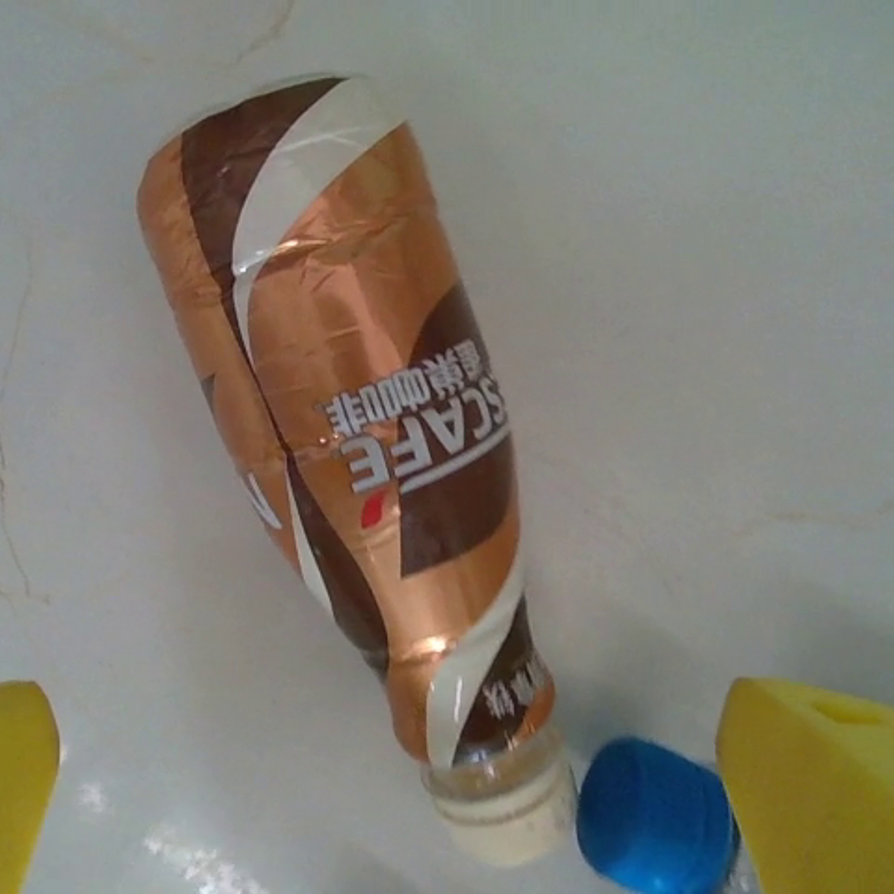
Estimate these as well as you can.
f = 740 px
(1) Suppose the lens faces south horizontally: is the brown-labelled bottle at (300,250) more to the east or west of the image centre?
Solution: East.
(2) Which direction, left or right as seen in the image, should the blue-capped bottle at (656,827) be nudged to get it closer to the brown-labelled bottle at (300,250)?
Solution: Left.
(3) To centre the blue-capped bottle at (656,827) in a zoomed-in view, which direction should the view window pan, left or right?
Solution: Right.
